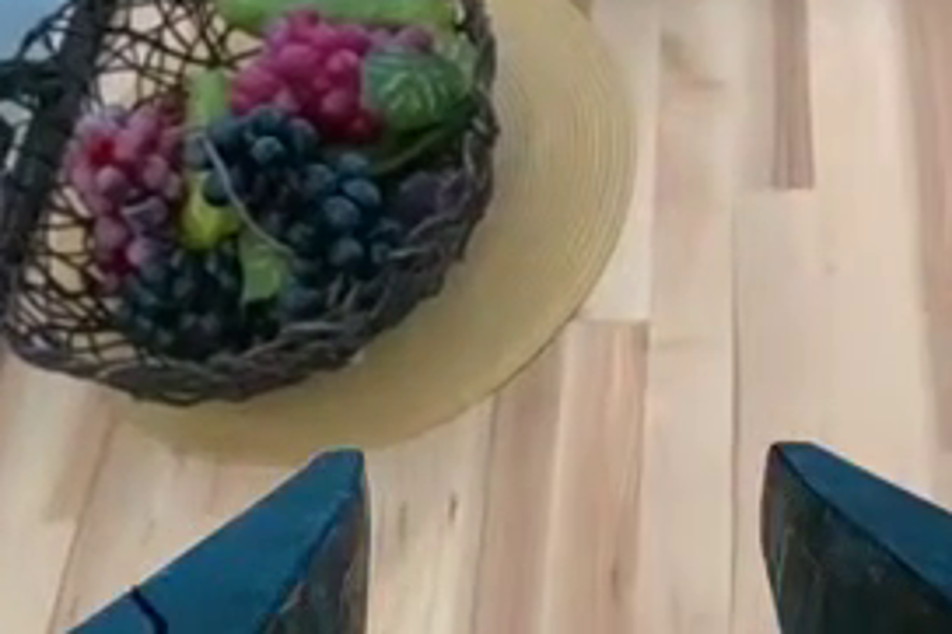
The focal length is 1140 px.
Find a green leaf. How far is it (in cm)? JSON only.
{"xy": [414, 82], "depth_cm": 59.1}
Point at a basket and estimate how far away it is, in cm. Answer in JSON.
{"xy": [124, 64], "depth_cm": 76.8}
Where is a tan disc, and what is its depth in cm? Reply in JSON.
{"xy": [474, 331], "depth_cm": 62.3}
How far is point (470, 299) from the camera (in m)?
0.63
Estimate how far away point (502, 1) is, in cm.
74.5
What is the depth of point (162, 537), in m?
0.61
